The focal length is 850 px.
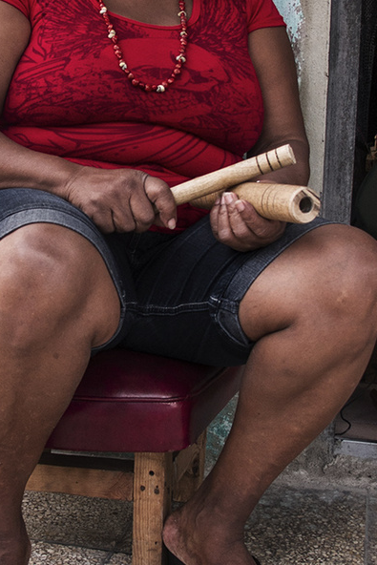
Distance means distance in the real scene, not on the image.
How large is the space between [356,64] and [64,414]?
121cm

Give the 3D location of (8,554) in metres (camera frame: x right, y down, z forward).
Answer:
(-0.33, 0.50, 1.63)

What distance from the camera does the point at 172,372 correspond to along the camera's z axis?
1721mm

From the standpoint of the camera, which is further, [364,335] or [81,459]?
[81,459]

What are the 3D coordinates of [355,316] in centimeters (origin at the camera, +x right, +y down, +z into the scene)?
(31, 6, 155)

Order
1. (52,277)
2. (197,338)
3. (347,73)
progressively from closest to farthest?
(52,277) → (197,338) → (347,73)

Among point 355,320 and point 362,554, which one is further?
point 362,554

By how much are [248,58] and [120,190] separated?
56cm

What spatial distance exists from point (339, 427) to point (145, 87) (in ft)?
4.07

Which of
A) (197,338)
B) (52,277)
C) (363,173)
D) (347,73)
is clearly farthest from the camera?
(363,173)

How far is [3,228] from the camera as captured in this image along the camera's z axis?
1519mm

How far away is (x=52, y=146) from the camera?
1823 millimetres

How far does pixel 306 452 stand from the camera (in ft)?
7.74

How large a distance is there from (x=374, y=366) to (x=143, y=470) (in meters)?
1.30

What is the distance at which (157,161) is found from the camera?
186 centimetres

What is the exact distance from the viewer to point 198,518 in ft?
5.80

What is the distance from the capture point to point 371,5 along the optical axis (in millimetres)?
3725

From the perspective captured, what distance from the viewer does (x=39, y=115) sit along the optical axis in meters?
1.80

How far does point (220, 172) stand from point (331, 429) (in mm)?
1101

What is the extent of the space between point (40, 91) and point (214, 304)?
579mm

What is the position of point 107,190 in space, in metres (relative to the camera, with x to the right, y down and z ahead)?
(-0.15, -0.17, 1.58)

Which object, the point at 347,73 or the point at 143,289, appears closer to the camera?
the point at 143,289

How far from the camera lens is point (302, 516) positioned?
2179 millimetres
